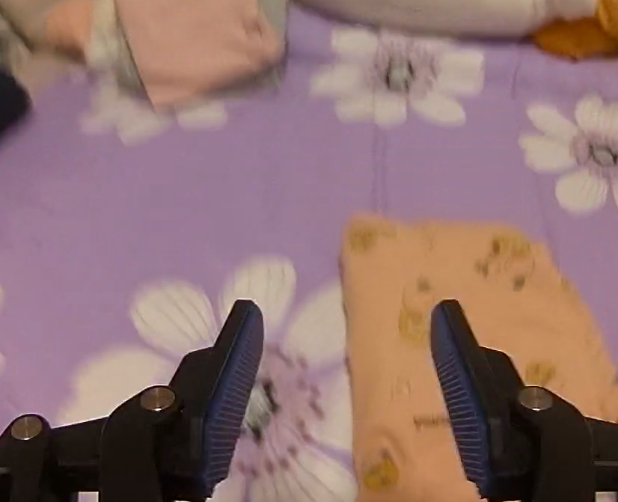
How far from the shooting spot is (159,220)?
1.208ft

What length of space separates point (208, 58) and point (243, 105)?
0.311ft

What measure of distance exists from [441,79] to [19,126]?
559 mm

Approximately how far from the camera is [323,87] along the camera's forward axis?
1.776ft

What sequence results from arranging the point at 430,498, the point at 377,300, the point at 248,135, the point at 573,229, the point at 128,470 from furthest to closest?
1. the point at 248,135
2. the point at 573,229
3. the point at 377,300
4. the point at 430,498
5. the point at 128,470

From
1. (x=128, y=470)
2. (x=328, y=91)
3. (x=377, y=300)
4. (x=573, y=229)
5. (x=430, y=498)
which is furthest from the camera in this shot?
(x=328, y=91)

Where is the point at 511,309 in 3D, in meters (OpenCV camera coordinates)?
(0.134, 0.042, 0.290)

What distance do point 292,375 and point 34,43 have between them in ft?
2.658

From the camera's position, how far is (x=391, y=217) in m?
0.360

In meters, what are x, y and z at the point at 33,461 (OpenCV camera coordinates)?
(-0.049, 0.039, 0.066)

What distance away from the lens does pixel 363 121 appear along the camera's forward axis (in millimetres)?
477

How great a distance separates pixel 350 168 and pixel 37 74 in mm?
580

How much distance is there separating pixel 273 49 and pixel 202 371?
0.533 m

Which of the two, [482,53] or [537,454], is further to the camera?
[482,53]

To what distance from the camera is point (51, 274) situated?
1.066 feet

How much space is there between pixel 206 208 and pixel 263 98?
8.17 inches

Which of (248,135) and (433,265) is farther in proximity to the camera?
(248,135)

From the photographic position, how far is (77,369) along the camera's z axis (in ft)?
0.866

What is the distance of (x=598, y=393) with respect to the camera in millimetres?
235

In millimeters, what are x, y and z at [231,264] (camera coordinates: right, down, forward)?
(-56, 10, 332)

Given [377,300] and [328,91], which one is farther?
[328,91]

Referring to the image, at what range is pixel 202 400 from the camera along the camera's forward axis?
0.085m

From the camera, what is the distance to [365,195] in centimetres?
38.2
